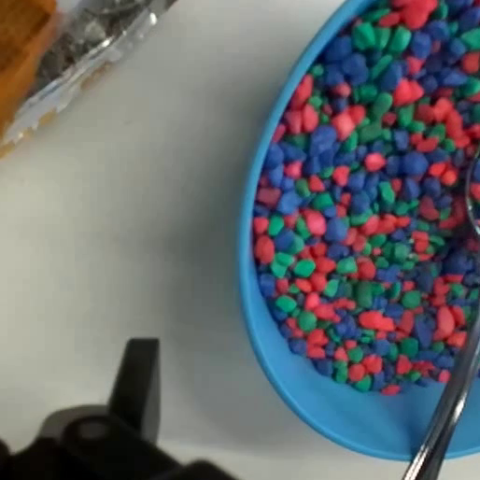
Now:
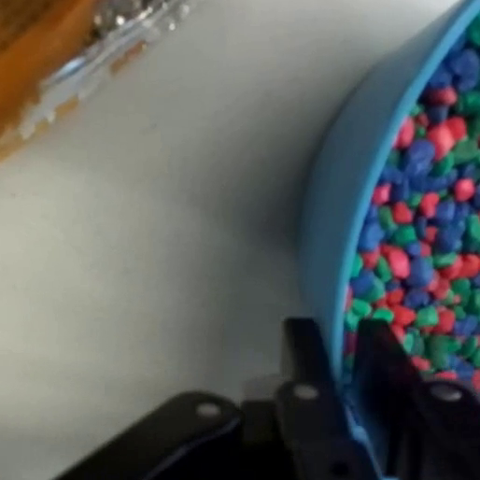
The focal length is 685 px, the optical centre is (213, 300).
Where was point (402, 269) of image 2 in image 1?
[318, 228]
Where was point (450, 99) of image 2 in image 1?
[346, 92]
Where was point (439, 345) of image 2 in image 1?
[364, 289]
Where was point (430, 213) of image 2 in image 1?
[342, 182]
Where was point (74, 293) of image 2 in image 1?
[75, 255]
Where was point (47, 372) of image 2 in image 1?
[58, 316]
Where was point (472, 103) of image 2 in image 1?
[365, 94]
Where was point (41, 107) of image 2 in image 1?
[20, 123]
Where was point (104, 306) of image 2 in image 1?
[99, 264]
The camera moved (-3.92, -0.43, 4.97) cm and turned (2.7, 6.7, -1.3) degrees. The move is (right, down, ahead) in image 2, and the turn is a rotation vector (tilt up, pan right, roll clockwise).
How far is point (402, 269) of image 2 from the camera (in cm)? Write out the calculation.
In image 1: (318, 228)
Lens distortion: small
Corrected for the turn = (318, 228) rotated by (-2.7, -6.7, 1.3) degrees = (238, 263)
Shift in x = 238 − 402 = -164 px
Pixels from centre = 238 − 213 = 25 px
Depth = (focal length × move right − pixels from centre × move ahead) ÷ shift = (685 × (-3.92) − 25 × 4.97) ÷ (-164) = (-2685.2 − 124.25) ÷ (-164) = -2809.45 ÷ (-164) = 17.1 cm
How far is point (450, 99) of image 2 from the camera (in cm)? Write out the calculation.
In image 1: (346, 92)
Lens distortion: small
Corrected for the turn = (346, 92) rotated by (-2.7, -6.7, 1.3) degrees = (267, 132)
Shift in x = 267 − 450 = -183 px
Pixels from centre = 267 − 213 = 54 px
Depth = (focal length × move right − pixels from centre × move ahead) ÷ shift = (685 × (-3.92) − 54 × 4.97) ÷ (-183) = (-2685.2 − 268.38) ÷ (-183) = -2953.58 ÷ (-183) = 16.1 cm
